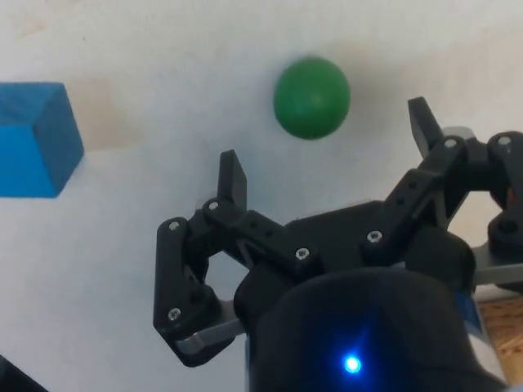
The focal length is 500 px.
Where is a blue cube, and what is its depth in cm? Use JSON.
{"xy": [41, 140], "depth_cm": 27.3}
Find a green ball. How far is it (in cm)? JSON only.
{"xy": [313, 89], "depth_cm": 24.9}
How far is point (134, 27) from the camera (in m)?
0.277
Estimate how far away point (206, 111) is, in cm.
30.8
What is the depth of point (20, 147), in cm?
26.9
